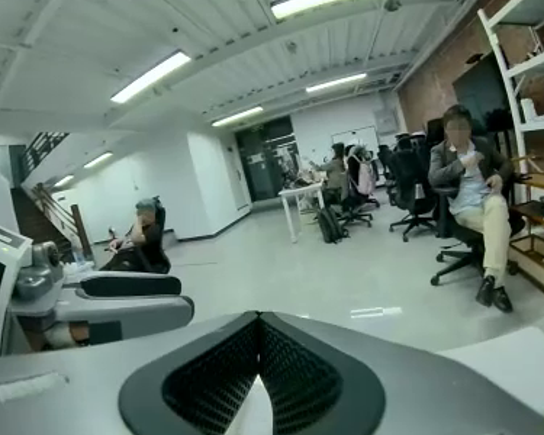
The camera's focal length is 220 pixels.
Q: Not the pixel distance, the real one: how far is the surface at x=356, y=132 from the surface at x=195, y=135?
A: 3.59 meters.
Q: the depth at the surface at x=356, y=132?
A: 4.65 meters.
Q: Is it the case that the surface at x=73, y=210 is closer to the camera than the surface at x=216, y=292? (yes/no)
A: No.
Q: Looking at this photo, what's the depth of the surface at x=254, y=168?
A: 5.32 meters.
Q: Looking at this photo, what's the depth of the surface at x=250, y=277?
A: 2.36 meters.
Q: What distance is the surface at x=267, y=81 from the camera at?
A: 3.89 meters.
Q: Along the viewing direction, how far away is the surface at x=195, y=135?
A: 4.40 meters.
